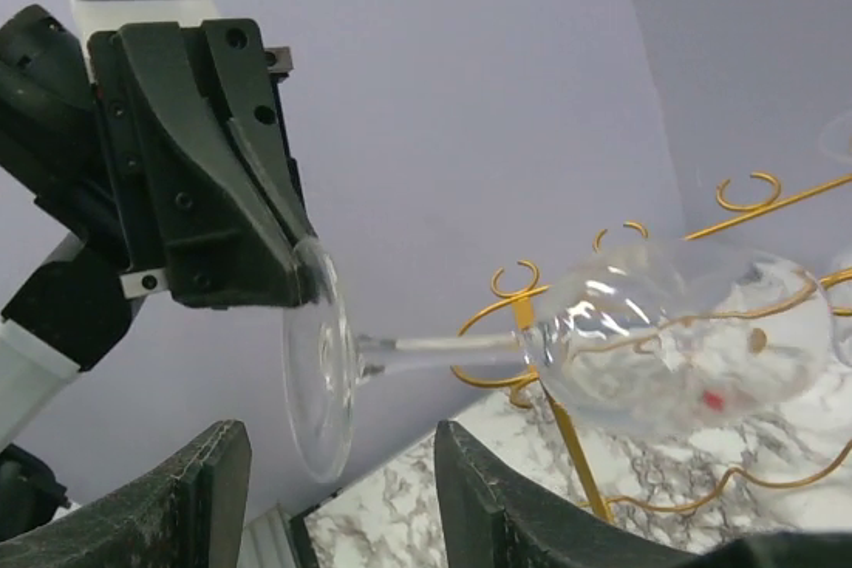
Measured against the claw, the stem lies right.
Looking down the gripper's axis, the fingertips are behind the stem by 0.035 m.
